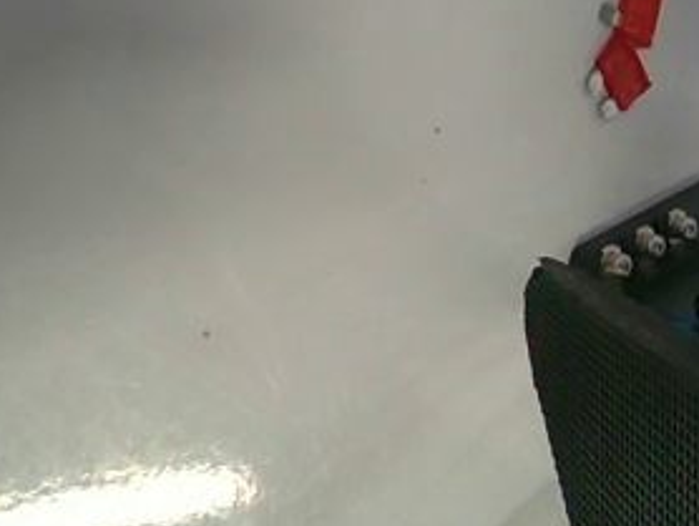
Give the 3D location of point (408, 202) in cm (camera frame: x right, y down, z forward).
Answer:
(1.3, -1.4, 22.9)

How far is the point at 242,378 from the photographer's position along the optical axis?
0.21 m

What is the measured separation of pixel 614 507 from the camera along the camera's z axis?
4.65 inches

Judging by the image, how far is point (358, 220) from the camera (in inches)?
8.66

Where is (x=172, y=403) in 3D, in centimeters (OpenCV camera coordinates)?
(-3.5, 2.8, 19.7)

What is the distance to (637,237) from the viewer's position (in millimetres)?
278

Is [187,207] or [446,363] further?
[446,363]

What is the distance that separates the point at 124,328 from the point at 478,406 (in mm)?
105

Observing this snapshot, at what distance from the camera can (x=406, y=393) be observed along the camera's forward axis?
23.9cm

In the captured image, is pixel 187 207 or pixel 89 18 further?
pixel 187 207

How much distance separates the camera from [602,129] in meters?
0.27

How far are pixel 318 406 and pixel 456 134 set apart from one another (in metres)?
0.07

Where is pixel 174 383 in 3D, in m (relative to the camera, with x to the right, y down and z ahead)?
(-0.035, 0.024, 0.196)

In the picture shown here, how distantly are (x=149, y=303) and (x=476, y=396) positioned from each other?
0.326ft

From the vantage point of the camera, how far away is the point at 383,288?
0.750ft

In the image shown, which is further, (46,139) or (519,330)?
(519,330)

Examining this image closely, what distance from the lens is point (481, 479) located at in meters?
0.26

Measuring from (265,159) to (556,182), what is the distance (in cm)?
9.4

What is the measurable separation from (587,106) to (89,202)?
144 mm

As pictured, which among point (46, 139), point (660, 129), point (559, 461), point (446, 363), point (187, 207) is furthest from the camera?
point (660, 129)

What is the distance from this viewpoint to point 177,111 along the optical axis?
0.19 m

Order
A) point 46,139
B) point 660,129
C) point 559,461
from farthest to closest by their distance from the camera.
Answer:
1. point 660,129
2. point 46,139
3. point 559,461
